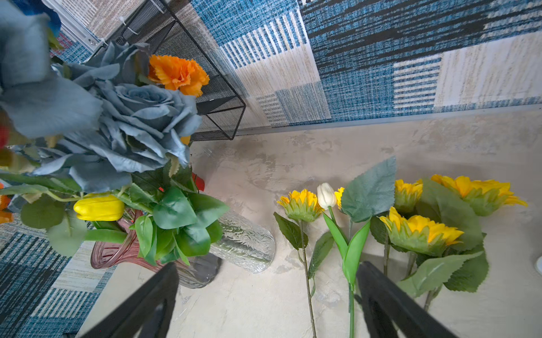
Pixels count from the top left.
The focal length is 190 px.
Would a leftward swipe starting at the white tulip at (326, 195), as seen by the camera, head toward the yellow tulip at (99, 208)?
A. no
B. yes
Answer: B
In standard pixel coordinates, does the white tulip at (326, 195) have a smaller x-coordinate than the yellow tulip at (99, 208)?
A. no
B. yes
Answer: A
